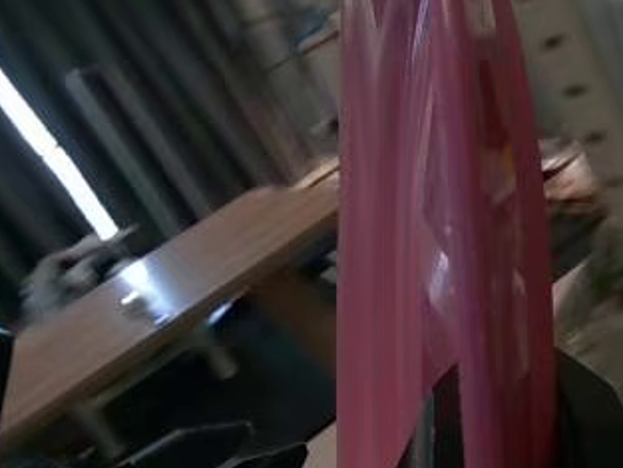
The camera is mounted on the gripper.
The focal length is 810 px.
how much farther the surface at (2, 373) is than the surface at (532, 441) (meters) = 0.19
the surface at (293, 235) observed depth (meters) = 1.04
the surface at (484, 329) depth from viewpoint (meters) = 0.07
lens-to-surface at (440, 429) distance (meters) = 0.07
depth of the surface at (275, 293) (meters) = 1.08
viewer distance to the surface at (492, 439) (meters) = 0.07
